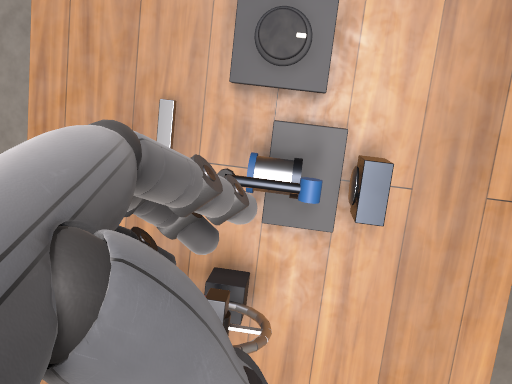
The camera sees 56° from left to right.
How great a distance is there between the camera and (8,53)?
1.755 m

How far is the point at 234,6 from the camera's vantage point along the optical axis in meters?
0.902

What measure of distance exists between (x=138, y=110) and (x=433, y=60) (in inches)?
22.41

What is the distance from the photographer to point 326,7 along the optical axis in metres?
0.849

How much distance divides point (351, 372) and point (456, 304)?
25.5 cm

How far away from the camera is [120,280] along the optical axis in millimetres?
84

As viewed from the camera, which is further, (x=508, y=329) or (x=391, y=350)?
(x=508, y=329)

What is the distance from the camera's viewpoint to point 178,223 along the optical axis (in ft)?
0.682

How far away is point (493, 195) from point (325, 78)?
1.284 feet

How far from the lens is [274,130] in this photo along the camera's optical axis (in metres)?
0.904

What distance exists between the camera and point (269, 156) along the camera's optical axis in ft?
2.998

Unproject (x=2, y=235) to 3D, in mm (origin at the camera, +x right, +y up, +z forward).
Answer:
(-38, -7, 72)

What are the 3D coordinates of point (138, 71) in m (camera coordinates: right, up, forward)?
(-0.230, 0.236, 0.940)

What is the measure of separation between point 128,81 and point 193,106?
0.452 feet

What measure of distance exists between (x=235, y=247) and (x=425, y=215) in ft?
1.246

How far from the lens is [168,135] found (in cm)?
93.7

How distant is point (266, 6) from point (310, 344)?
0.671 m

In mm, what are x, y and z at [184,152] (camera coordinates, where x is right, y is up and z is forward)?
(-142, 79, 958)

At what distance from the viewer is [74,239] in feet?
0.279

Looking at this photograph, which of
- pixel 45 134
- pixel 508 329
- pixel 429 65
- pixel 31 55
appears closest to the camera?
pixel 45 134

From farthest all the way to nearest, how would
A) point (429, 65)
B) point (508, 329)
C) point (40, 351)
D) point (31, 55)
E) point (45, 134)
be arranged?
point (508, 329), point (31, 55), point (429, 65), point (45, 134), point (40, 351)

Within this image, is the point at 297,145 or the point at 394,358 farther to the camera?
the point at 394,358

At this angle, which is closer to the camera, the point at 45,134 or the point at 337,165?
the point at 45,134
